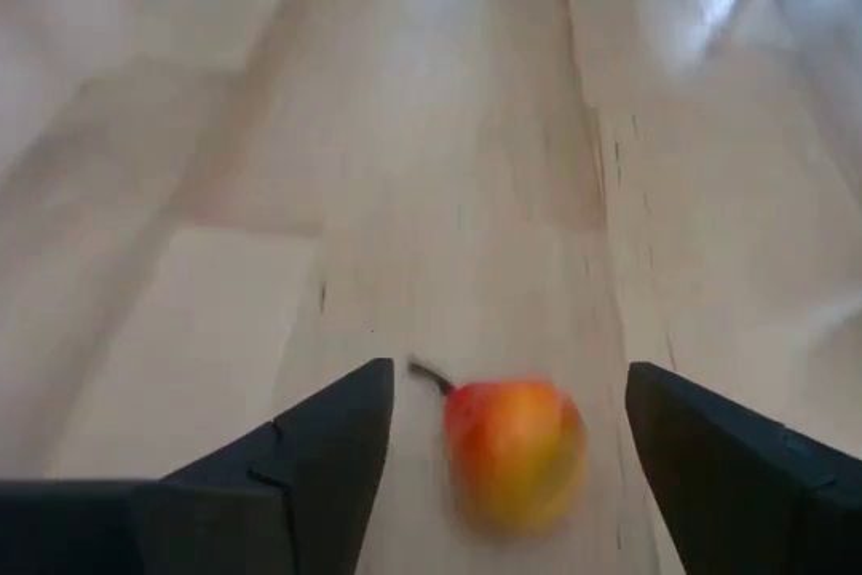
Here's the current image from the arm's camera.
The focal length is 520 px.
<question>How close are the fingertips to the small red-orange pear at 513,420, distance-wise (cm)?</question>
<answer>1 cm</answer>
